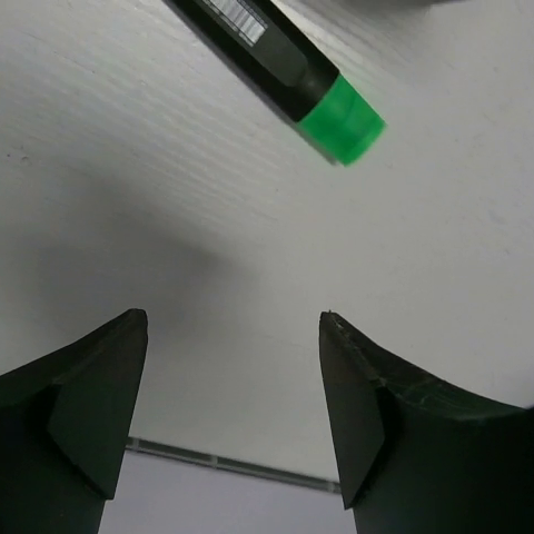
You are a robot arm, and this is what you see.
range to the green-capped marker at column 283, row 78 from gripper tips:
9.9 centimeters
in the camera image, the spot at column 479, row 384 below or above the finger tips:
below
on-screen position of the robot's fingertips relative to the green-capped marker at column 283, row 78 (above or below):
below
